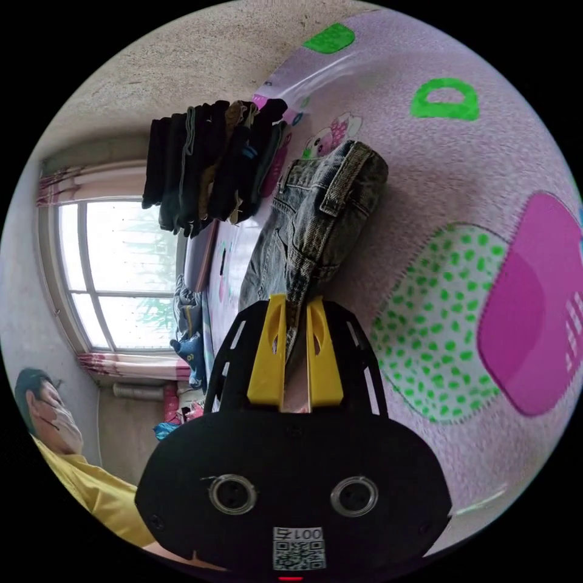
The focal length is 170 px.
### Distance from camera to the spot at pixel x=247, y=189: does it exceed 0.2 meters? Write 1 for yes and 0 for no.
1

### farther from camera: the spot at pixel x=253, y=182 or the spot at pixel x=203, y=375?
The spot at pixel x=203, y=375.

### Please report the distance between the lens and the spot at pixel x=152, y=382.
Approx. 2.22 meters.

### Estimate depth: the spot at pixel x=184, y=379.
Approx. 2.20 meters.

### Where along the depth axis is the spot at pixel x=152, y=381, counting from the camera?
Approx. 2.23 meters.

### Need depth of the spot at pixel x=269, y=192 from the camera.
Approx. 0.33 meters.

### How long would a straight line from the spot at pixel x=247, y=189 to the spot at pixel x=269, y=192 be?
Approx. 0.06 meters.

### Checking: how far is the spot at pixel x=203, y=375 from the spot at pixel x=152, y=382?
Approx. 2.22 meters.

